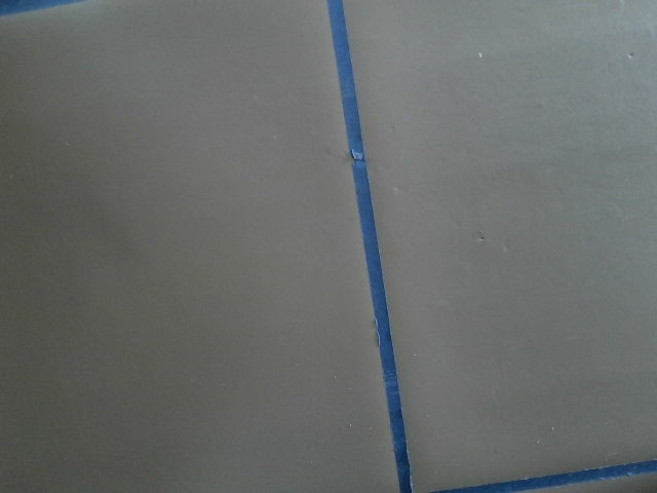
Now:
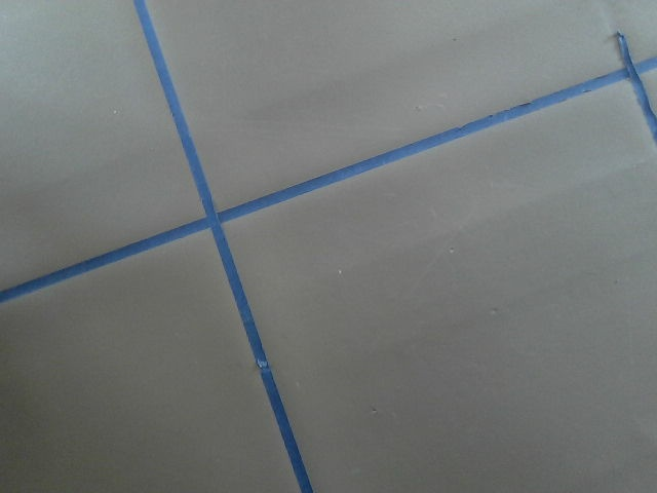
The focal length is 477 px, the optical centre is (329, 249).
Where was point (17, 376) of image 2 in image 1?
[47, 112]
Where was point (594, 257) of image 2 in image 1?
out of view
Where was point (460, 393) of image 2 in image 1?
[589, 238]
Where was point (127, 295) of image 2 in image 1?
[198, 31]
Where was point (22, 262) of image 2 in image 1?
out of view
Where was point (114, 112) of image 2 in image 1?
out of view
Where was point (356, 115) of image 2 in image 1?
out of view
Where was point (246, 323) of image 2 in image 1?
[346, 99]
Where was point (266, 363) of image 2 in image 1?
[362, 155]
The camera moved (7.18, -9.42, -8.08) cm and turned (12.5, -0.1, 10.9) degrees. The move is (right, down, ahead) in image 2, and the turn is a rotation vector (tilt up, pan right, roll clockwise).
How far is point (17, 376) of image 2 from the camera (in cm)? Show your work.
Match in image 1: (47, 112)
Lens distortion: small
Corrected for the turn = (47, 112) rotated by (-12.5, 0.1, -10.9) degrees = (45, 273)
Shift in y = 273 − 376 = -103 px
Pixels from centre = 273 − 249 = 24 px
Depth = (focal length × move down − pixels from centre × move ahead) ÷ shift = (477 × (-9.42) − 24 × (-8.08)) ÷ (-103) = (-4493.34 − (-193.92)) ÷ (-103) = -4299.42 ÷ (-103) = 41.7 cm
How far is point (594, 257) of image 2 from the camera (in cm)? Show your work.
Match in image 1: out of view, so can't triangulate
Depth ≈ 42.1 cm
